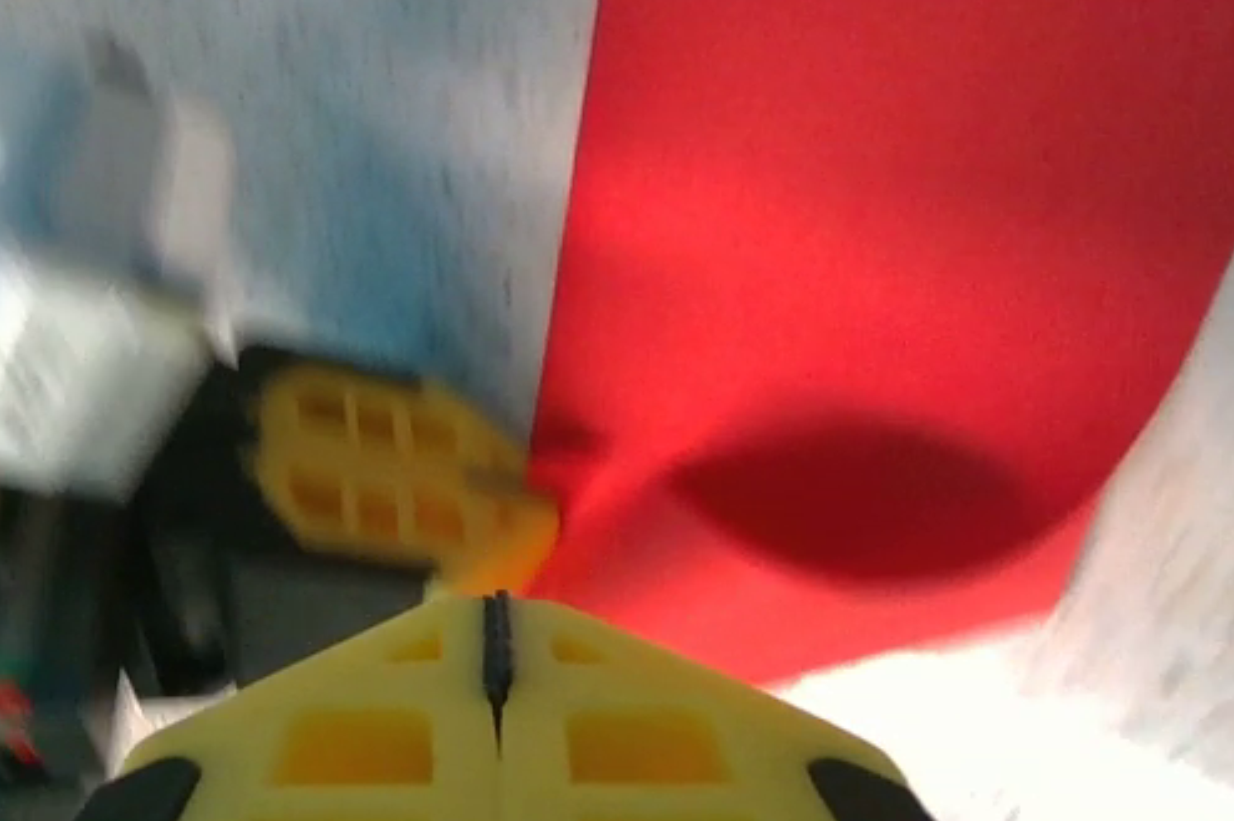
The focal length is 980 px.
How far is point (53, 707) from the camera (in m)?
0.13
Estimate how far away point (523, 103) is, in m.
0.20
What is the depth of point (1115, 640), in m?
0.14
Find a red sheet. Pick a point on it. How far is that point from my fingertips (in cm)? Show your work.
Where the fingertips would meet: pixel (500, 652), depth ≈ 9.3 cm
Red sheet: pixel (921, 167), depth ≈ 14.9 cm
Forward = object depth - fingertip depth = 14.9 - 9.3 = 5.6 cm
Right of the fingertips ≈ 6.5 cm
Down from the fingertips ≈ -5.4 cm
Total distance = sqrt(forward^2 + right^2 + down^2) = sqrt(5.6^2 + 6.5^2 + (-5.4)^2) = 10.1 cm
